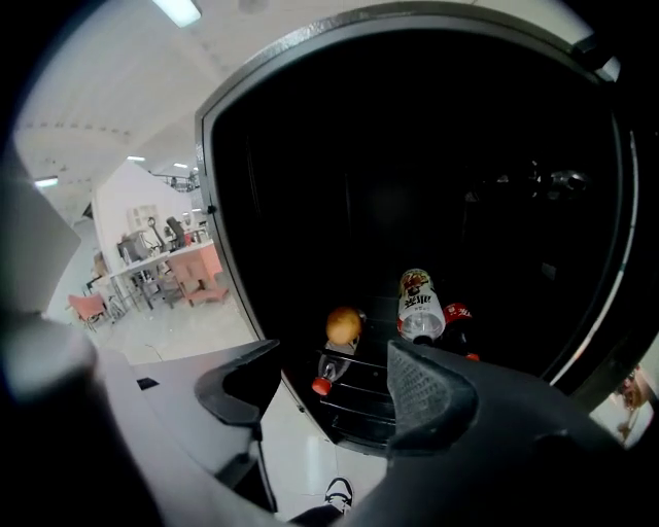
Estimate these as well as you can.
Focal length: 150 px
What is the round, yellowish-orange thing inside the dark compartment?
It looks like a piece of fruit.
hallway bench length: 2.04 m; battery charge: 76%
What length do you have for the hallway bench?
2.04 m
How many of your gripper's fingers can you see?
Two fingers.
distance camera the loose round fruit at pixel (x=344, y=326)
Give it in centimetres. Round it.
26 centimetres
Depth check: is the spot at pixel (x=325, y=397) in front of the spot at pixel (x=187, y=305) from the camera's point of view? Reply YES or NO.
YES
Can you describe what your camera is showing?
My gripper is in front of an open, dark cabinet holding a round yellowish fruit and a few bottles, with a bright room with desks and reddish chairs off to the left.
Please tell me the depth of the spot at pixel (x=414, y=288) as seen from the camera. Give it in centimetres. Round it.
28 centimetres
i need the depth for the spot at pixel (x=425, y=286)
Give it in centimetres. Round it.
28 centimetres
